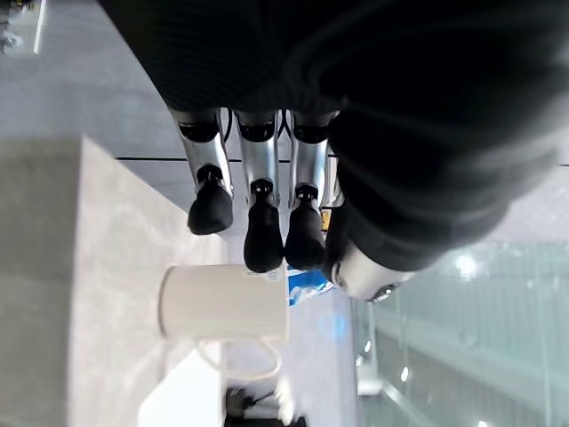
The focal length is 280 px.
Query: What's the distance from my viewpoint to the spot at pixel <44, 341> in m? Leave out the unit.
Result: 0.141
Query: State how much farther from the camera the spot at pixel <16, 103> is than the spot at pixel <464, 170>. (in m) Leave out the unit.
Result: 0.585
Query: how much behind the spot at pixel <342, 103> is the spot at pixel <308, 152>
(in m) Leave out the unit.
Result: 0.065
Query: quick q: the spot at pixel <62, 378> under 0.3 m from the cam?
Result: Yes.
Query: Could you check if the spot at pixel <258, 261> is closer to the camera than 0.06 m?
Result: No.
